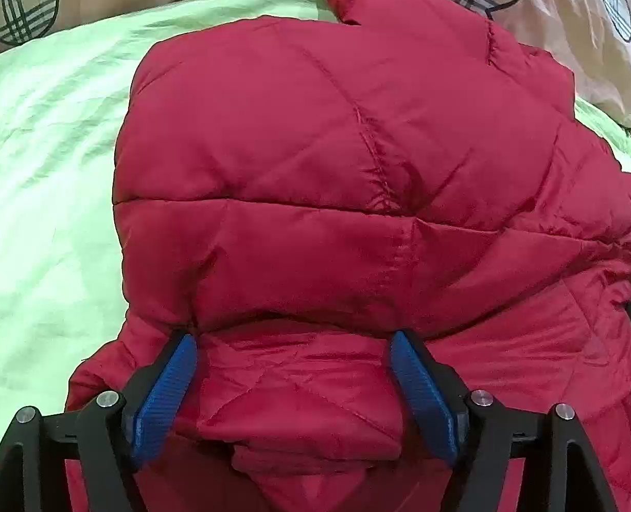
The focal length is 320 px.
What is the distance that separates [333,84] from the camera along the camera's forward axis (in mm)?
94

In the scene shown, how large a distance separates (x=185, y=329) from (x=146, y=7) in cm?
33.3

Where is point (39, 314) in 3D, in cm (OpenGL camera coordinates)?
(-14.4, -3.3, -12.1)

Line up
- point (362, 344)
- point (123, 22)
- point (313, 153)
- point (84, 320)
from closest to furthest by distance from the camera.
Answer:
1. point (313, 153)
2. point (362, 344)
3. point (84, 320)
4. point (123, 22)

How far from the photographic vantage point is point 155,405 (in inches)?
2.82

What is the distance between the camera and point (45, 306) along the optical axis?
0.12 metres

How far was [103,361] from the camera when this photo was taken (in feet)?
0.31

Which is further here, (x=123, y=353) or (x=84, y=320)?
(x=84, y=320)

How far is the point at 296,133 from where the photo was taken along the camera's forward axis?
0.288ft

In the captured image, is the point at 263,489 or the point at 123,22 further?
the point at 123,22

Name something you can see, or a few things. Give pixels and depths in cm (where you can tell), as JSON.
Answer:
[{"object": "light green sheet", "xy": [9, 219]}, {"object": "red quilted puffer jacket", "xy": [338, 188], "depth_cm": 9.0}]

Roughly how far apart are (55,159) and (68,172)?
23mm

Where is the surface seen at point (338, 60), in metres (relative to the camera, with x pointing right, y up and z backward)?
(0.009, 0.068, -0.098)

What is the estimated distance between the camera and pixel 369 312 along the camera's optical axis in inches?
4.12

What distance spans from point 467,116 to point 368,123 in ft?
0.13

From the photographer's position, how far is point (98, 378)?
0.297ft

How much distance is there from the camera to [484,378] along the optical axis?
10.4 cm

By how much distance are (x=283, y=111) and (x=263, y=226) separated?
1.39 inches
